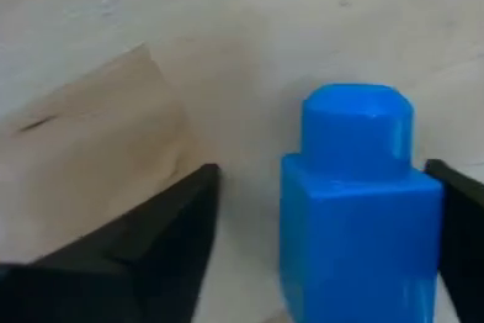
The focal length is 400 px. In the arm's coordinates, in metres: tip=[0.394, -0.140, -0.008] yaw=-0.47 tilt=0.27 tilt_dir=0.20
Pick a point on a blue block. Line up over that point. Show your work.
Blue block: at (360, 216)
Going straight down, the gripper lands at: (319, 178)
Gap right in the image ≈ 0.001 m
Gap up in the image ≈ 0.002 m
Image right, in the arm's axes = (cos(yaw), sin(yaw)) = (cos(-0.47), sin(-0.47)) = (0.892, -0.453)
Image up, in the arm's axes = (-sin(yaw), cos(yaw)) = (0.453, 0.892)
Move = gap right × image right + gap up × image up = 0.001 × (0.892, -0.453) + 0.002 × (0.453, 0.892) = (0.002, 0.001) m
New position = tip + move = (0.394, -0.140) + (0.002, 0.001) = (0.396, -0.139) m
Distance to move = √(0.002² + 0.001²) = 0.002 m
Already lined up (within 0.02 m)? 0.002 < 0.02, so yes
